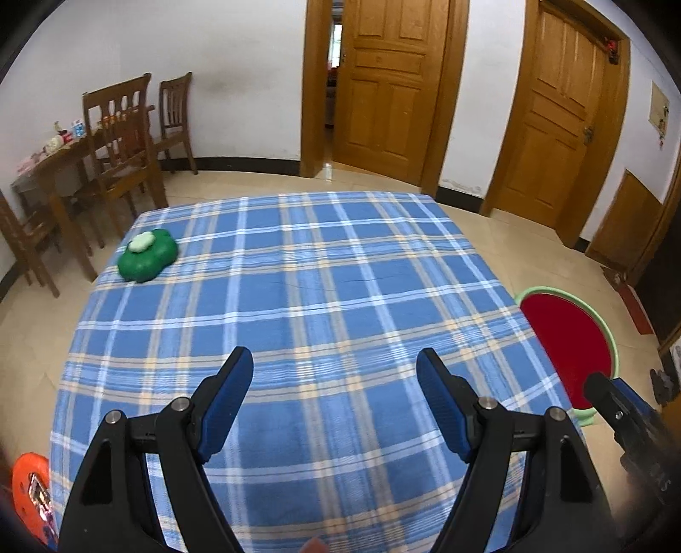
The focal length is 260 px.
### How much further from the camera does the spot at [511, 287] appear to be than the spot at [154, 462]?
Just about 99.0 cm.

### Can you tell if the spot at [373, 344] is more than 40 cm away from the camera? Reply YES or NO.
NO

### What's nearer the camera in this picture, the spot at [372, 405] or the spot at [327, 134]?
The spot at [372, 405] is the nearer one.

### how far the spot at [511, 287] from the spot at [426, 79]
Roughly 140.6 cm in a straight line.

